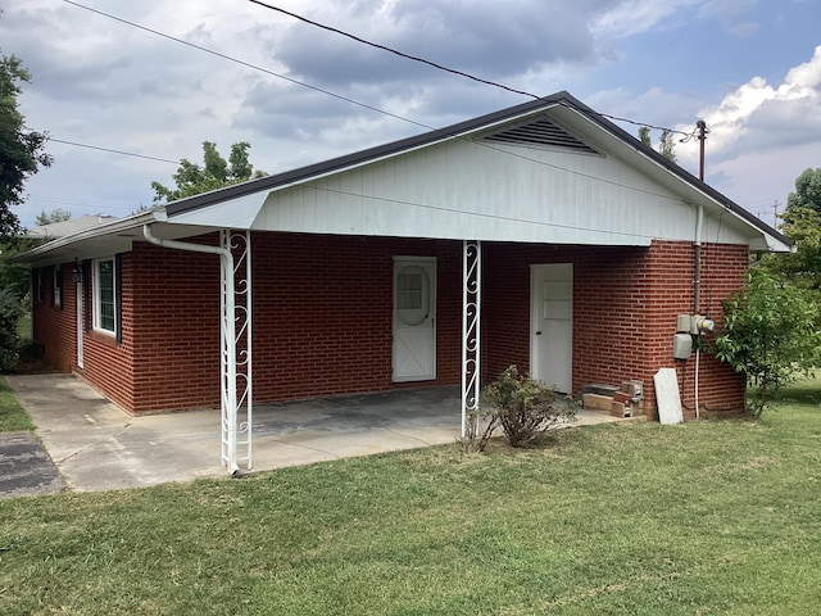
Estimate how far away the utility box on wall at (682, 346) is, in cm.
912.5
